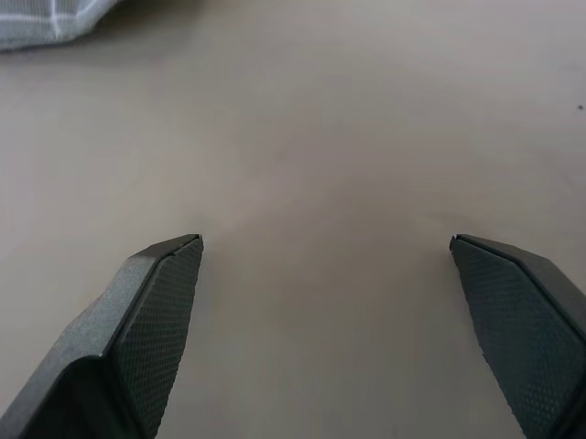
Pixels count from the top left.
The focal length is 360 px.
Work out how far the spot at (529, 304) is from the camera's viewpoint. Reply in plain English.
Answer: Its depth is about 6.7cm.
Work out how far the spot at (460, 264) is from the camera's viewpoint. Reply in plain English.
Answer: Its depth is about 9.1cm.
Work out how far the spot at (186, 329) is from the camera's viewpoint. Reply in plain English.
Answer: Its depth is about 8.1cm.
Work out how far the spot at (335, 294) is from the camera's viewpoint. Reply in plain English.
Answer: Its depth is about 9.6cm.
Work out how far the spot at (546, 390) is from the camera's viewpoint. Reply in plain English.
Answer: Its depth is about 6.3cm.
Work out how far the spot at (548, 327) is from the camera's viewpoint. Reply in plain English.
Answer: Its depth is about 6.2cm.
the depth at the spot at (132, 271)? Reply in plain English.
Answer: Around 7.2cm.
